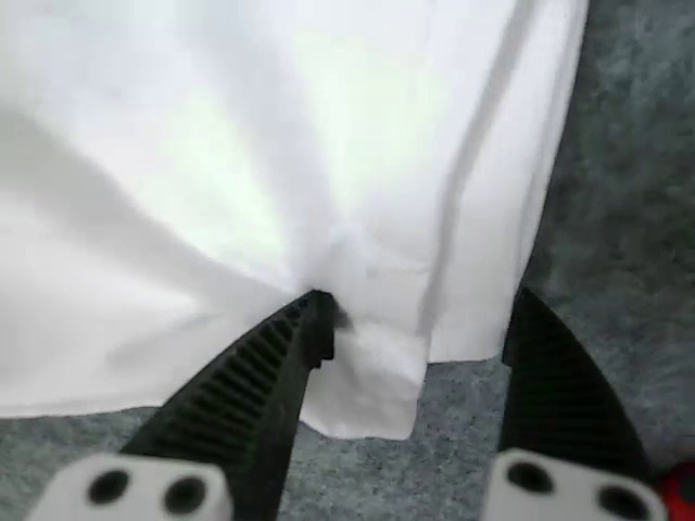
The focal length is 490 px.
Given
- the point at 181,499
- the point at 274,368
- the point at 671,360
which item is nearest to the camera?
the point at 181,499

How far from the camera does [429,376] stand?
0.135 meters

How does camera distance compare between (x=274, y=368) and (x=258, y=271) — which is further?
(x=258, y=271)

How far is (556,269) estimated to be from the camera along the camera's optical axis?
4.51 inches

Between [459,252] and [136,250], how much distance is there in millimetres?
84

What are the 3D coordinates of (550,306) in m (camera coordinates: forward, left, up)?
(0.120, -0.051, -0.013)

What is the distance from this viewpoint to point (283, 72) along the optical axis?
0.351ft

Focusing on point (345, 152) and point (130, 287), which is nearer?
point (345, 152)

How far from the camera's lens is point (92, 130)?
0.383 feet

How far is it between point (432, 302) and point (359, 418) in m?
0.043

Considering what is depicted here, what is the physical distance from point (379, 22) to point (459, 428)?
11.2 centimetres

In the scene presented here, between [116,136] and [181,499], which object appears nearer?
[181,499]

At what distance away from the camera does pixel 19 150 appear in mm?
117

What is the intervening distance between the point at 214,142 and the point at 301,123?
0.072ft

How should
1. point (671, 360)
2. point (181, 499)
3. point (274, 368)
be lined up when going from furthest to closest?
1. point (671, 360)
2. point (274, 368)
3. point (181, 499)

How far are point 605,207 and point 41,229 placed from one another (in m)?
0.136

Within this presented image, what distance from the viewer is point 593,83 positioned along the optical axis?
93 mm

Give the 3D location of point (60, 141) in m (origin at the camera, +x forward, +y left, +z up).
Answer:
(0.118, 0.067, 0.027)

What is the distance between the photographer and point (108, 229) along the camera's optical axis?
0.129 m

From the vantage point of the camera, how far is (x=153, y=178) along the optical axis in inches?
4.81

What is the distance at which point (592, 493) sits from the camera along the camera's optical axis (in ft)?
0.228

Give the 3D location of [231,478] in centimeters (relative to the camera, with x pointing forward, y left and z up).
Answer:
(7.6, 1.7, -3.5)

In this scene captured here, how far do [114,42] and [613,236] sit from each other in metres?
0.116
